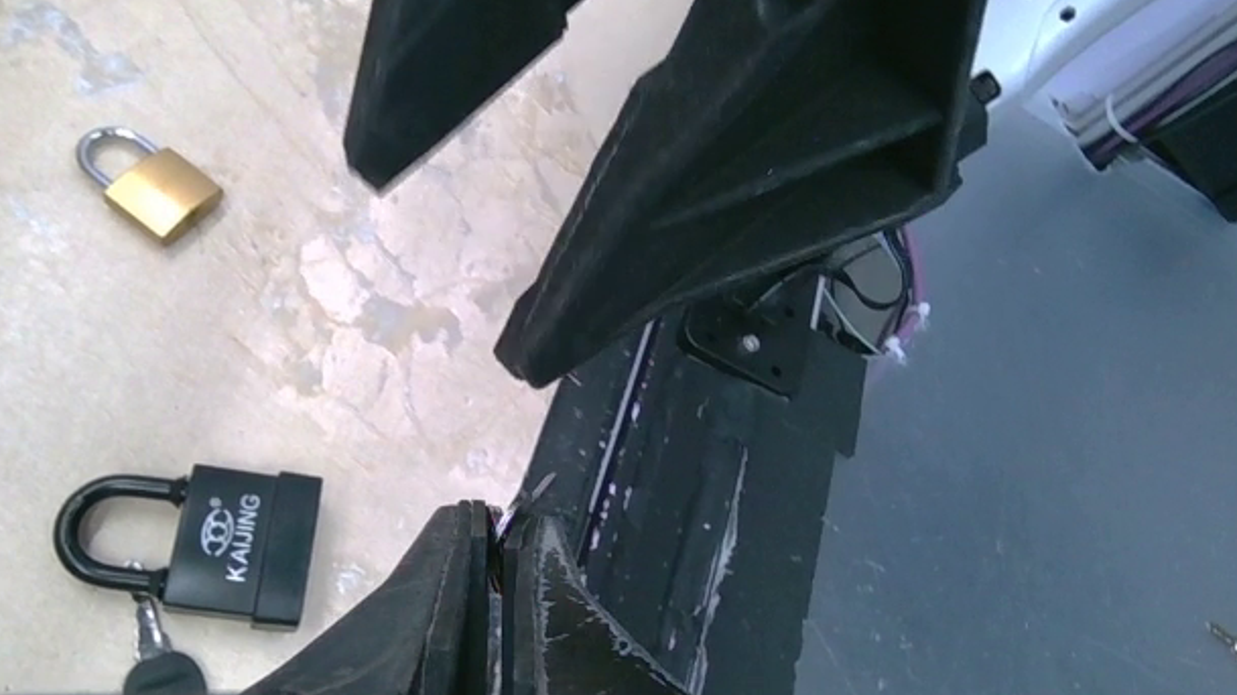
Query: Quick question, how long is the black padlock at [234, 574]? Use a full sentence.
Result: In the real world, the longest dimension of the black padlock at [234, 574] is about 87 millimeters.
Query: is the black padlock at [234, 574] thinner than 80 millimeters across
(Y/N)
Result: Y
Query: What's the distance between the key at [167, 673] and the brass padlock at [161, 192]? Use a full sentence.
Result: From the key at [167, 673] to the brass padlock at [161, 192] it is 194 millimeters.
Query: Say the depth of the brass padlock at [161, 192]. Use a full sentence.
Result: The brass padlock at [161, 192] lies at roughly 364 millimeters from the camera.
